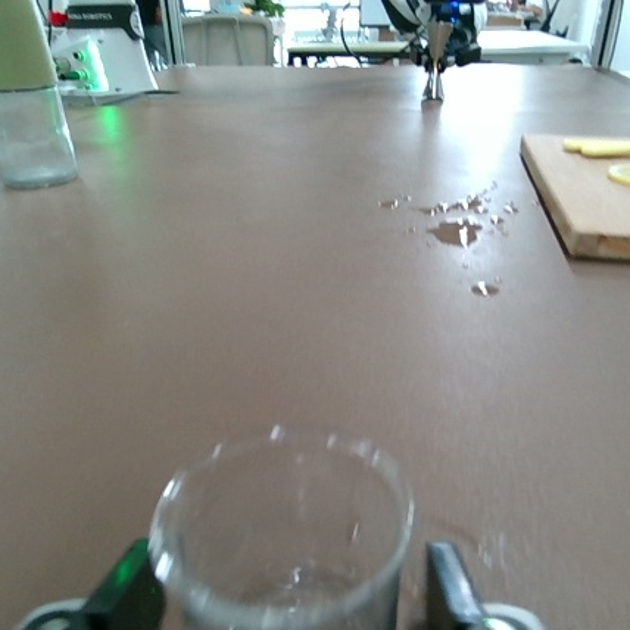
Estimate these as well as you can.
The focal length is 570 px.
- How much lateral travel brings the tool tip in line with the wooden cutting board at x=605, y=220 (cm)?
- My estimate is 19.1cm right.
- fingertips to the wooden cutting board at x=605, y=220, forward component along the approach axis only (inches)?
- The wooden cutting board at x=605, y=220 is 8.9in ahead.
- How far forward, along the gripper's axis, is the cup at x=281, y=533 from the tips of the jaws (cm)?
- Close to 0.7cm.
